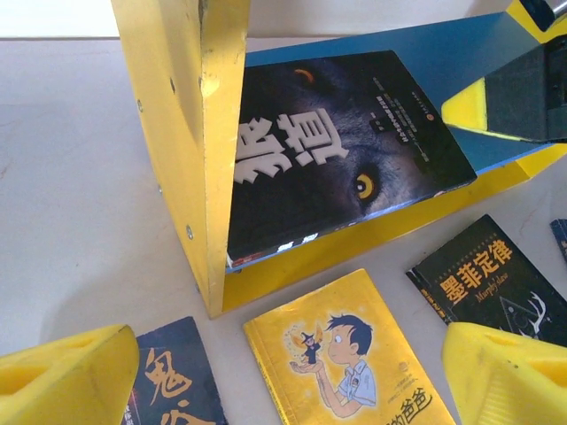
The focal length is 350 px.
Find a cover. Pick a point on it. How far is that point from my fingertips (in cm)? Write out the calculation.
Where the fingertips would meet: at (289, 341), depth ≈ 9.4 cm
Cover: at (337, 360), depth ≈ 33.9 cm
Forward = object depth - fingertip depth = 33.9 - 9.4 = 24.5 cm
Right of the fingertips ≈ 5.1 cm
Down from the fingertips ≈ 11.1 cm
Straight-line distance = √(forward² + right² + down²) = √(24.5² + 5.1² + 11.1²) = 27.4 cm
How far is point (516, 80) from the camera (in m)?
0.22
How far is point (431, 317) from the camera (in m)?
0.39
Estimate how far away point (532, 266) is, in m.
0.43
